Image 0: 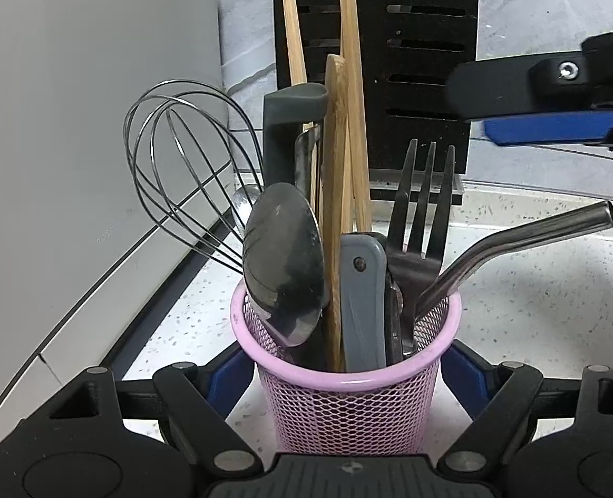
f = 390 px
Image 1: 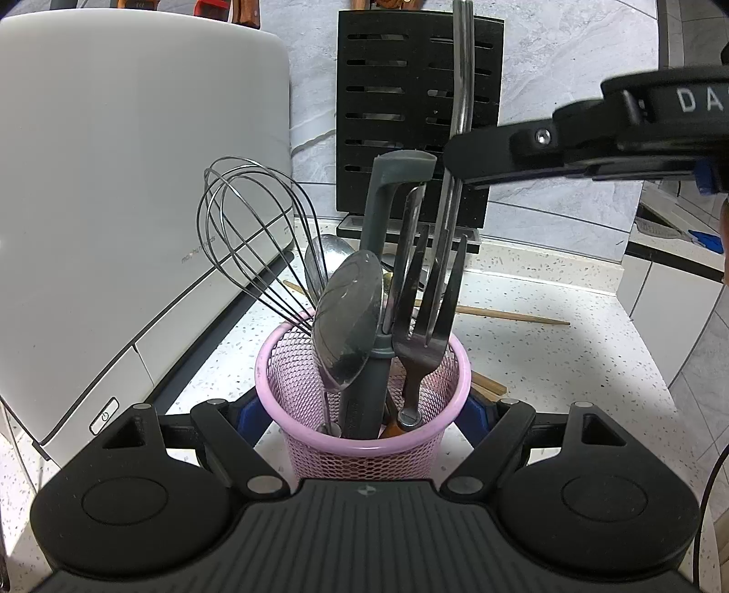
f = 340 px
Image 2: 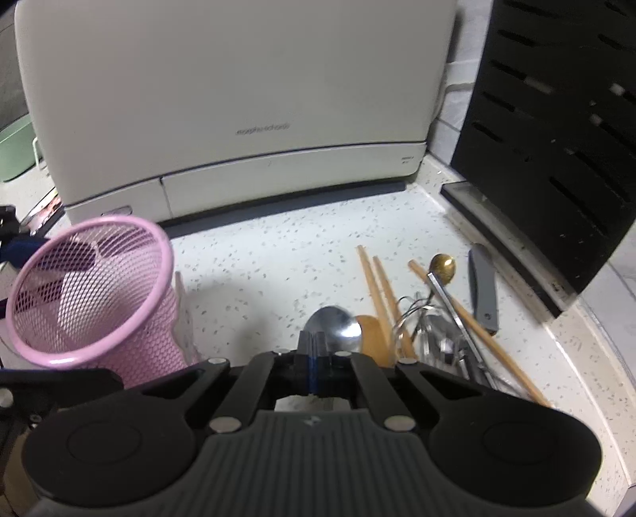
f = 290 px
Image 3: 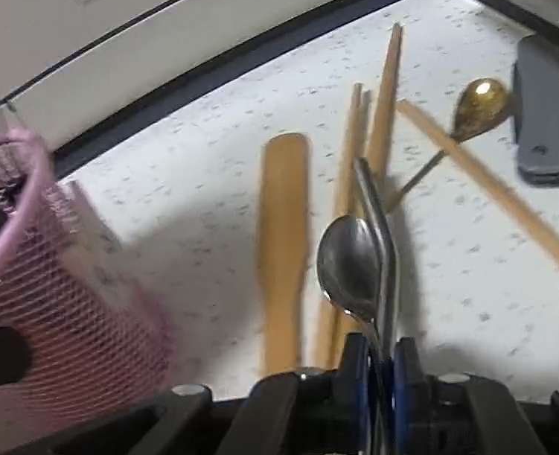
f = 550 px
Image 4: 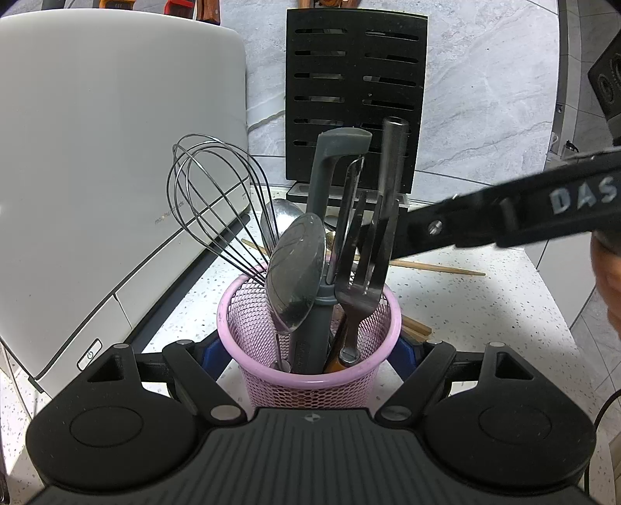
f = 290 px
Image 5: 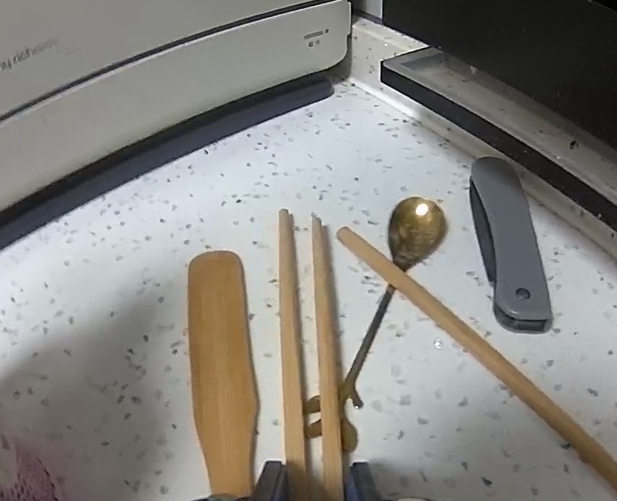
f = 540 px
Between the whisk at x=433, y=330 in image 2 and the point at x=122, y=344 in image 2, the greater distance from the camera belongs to the whisk at x=433, y=330 in image 2.
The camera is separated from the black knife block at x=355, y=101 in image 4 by 26.6 cm.
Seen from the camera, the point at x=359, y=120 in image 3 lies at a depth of 27.6 cm.
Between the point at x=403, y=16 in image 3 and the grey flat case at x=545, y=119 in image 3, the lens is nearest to the grey flat case at x=545, y=119 in image 3.
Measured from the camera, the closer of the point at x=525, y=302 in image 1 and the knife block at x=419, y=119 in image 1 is the knife block at x=419, y=119 in image 1.
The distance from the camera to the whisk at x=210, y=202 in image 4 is 28.2 cm.
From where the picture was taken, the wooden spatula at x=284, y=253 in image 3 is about 23.4 cm away.
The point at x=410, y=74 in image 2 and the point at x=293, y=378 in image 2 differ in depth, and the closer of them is the point at x=293, y=378 in image 2.
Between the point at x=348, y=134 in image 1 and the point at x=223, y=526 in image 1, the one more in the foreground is the point at x=223, y=526 in image 1.
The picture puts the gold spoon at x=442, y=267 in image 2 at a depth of 23.9 cm.
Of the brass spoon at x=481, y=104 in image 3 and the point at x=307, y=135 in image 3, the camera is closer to the brass spoon at x=481, y=104 in image 3.
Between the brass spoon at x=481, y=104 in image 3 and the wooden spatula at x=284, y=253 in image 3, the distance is 11.3 cm.
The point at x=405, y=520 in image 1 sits 5.2 cm from the camera.
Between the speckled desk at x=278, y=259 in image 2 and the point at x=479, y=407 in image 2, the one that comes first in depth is the point at x=479, y=407 in image 2.
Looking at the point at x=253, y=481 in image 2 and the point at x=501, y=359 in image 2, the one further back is the point at x=501, y=359 in image 2.
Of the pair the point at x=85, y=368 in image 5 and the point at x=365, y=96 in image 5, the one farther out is the point at x=365, y=96 in image 5.
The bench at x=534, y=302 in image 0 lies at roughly 24.2 cm from the camera.
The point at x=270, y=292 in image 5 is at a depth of 22.2 cm.
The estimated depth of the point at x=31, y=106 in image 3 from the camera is 30.8 cm.
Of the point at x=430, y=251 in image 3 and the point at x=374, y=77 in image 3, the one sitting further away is the point at x=374, y=77 in image 3.
